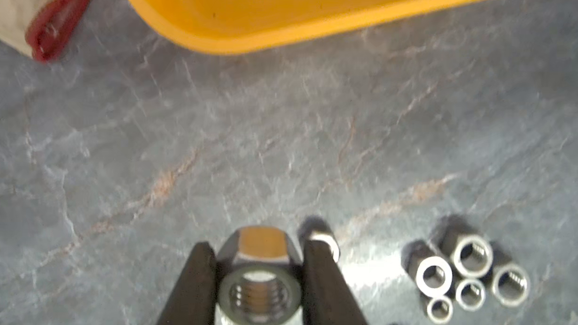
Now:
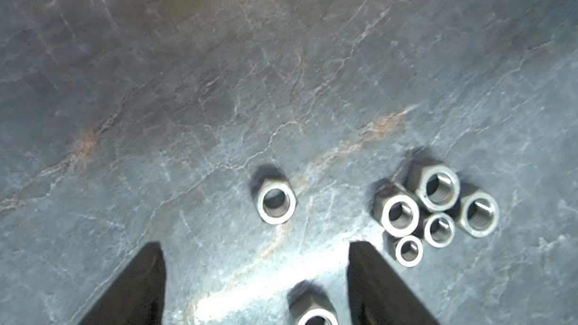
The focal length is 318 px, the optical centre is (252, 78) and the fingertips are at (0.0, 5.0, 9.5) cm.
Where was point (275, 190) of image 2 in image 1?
[320, 241]
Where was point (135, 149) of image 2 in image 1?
[203, 192]
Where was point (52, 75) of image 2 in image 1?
[141, 125]
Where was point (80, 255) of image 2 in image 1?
[153, 276]
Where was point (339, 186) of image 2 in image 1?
[378, 242]
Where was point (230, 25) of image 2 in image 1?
[290, 91]
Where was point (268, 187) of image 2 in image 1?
[314, 237]
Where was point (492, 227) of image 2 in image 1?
[522, 297]
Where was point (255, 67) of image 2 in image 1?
[310, 129]
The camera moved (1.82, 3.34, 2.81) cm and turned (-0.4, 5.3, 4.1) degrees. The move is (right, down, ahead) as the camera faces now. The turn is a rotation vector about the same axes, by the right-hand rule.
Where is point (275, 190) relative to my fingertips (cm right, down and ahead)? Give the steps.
Same point in image 1: (320, 241)
Lens distortion: small, but non-square pixels can throw off triangulation
Depth ~ 17.5 cm
Right of the camera ~ 1.2 cm
Down from the camera ~ 5.8 cm
From the fingertips = (right, down, depth) - fingertips = (1.2, 5.8, 17.5) - (0.0, 5.0, 9.5) = (1.2, 0.8, 8.0) cm
Would closing now pinch that exact spot? no
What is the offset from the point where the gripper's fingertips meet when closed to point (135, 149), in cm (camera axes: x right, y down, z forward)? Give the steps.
Same point in image 1: (203, 192)
Lens distortion: small, but non-square pixels can throw off triangulation
Depth ~ 17.1 cm
Right of the camera ~ -6.3 cm
Down from the camera ~ 3.6 cm
From the fingertips = (right, down, depth) - fingertips = (-6.3, 3.6, 17.1) - (0.0, 5.0, 9.5) = (-6.3, -1.4, 7.6) cm
Would closing now pinch that exact spot? no
